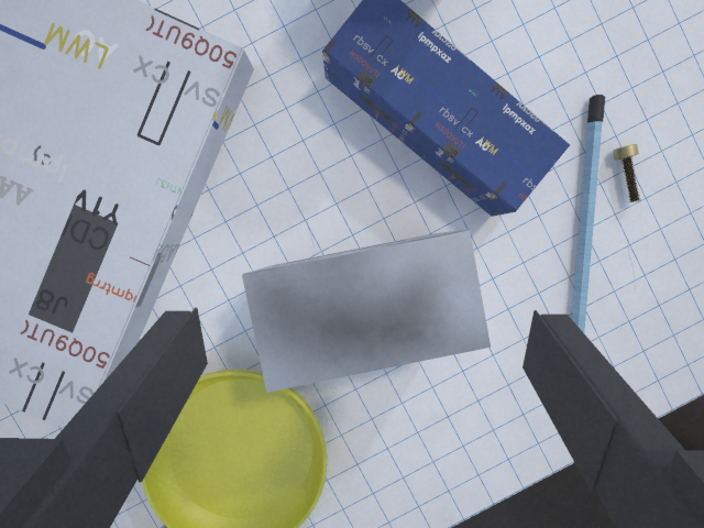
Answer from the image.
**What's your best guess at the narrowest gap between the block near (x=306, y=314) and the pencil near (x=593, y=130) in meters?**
0.069 m

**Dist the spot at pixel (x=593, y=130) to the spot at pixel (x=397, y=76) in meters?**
0.117 m

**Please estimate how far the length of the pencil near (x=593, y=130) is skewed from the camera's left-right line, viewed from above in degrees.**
87 deg

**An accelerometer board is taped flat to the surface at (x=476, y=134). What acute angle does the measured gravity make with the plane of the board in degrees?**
90 deg

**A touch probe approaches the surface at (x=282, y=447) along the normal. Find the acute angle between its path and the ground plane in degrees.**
90 deg

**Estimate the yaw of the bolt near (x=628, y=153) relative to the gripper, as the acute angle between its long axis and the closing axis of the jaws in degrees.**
77 deg

